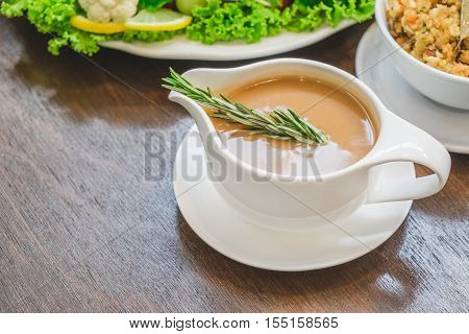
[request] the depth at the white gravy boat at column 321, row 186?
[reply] About 0.588 metres.
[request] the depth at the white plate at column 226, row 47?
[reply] About 0.747 metres.
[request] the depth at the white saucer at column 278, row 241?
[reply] About 0.614 metres.
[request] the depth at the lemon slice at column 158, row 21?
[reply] About 0.750 metres.
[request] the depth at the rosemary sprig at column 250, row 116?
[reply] About 0.616 metres.
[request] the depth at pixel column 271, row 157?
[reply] About 0.605 metres.
